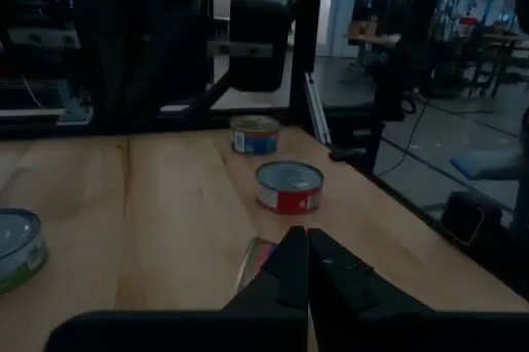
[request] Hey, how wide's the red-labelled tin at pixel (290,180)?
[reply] 0.075 metres
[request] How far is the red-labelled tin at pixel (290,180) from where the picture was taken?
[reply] 0.401 metres
